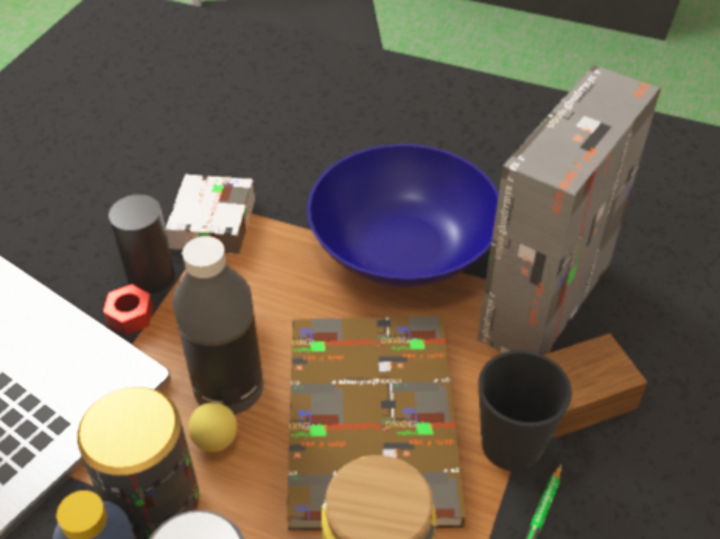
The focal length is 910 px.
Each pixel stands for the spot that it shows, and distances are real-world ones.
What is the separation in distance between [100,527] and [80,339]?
25.9 cm

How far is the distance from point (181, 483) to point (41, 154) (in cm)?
50.3

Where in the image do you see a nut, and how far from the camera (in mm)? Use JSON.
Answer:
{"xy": [126, 302], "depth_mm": 850}

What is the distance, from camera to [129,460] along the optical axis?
2.030ft

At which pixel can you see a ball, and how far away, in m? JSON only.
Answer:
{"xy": [212, 427], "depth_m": 0.723}

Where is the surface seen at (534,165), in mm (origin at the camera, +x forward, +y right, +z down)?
(675, 128, -77)

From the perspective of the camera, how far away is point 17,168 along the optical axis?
99.4cm

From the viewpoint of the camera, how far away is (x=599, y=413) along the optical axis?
2.492 ft

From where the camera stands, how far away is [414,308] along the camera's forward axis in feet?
2.81

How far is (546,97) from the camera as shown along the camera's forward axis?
1.07 meters

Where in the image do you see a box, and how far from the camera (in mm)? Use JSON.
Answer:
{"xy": [563, 210], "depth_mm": 669}

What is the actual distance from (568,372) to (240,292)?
27.9cm

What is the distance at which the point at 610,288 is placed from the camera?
873 millimetres

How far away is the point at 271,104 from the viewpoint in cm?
106.9

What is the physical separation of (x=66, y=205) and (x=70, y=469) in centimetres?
33.1

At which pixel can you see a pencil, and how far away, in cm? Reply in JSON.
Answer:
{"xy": [537, 522], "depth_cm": 70.1}

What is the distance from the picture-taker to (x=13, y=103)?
1.07 metres

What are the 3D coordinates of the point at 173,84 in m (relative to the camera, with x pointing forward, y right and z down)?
(1.097, -0.226, -0.224)
